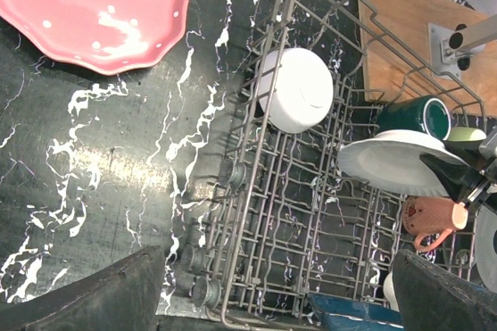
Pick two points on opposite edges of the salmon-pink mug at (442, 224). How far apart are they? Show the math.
Actual span: about 9.8 cm
Opposite edges: (402, 223), (465, 225)
Apparent span = sqrt((465 - 402)^2 + (225 - 223)^2) = 63 px
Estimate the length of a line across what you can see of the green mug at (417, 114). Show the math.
Actual span: about 10.5 cm
Opposite edges: (382, 110), (450, 119)
Apparent span = sqrt((450 - 382)^2 + (119 - 110)^2) = 69 px
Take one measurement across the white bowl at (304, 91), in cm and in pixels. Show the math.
Actual span: about 10.3 cm
Opposite edges: (296, 48), (296, 132)
Apparent span = 132 - 48 = 84 px
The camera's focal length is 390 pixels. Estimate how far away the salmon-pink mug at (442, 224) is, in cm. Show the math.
Distance = focal length * actual span / apparent span = 390 * 9.8 / 63 = 60.7 cm
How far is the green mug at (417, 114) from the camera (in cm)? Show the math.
Distance = focal length * actual span / apparent span = 390 * 10.5 / 69 = 59.3 cm
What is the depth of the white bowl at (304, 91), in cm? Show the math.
Distance = focal length * actual span / apparent span = 390 * 10.3 / 84 = 47.8 cm
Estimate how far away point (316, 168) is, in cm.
56.3
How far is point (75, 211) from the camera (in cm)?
38.6
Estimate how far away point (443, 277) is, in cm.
11.0
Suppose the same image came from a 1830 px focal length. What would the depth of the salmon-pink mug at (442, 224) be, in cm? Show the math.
Distance = focal length * actual span / apparent span = 1830 * 9.8 / 63 = 284.7 cm
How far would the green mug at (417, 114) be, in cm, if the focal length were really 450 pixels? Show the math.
Distance = focal length * actual span / apparent span = 450 * 10.5 / 69 = 68.5 cm
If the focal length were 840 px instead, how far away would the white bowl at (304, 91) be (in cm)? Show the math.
Distance = focal length * actual span / apparent span = 840 * 10.3 / 84 = 103.0 cm
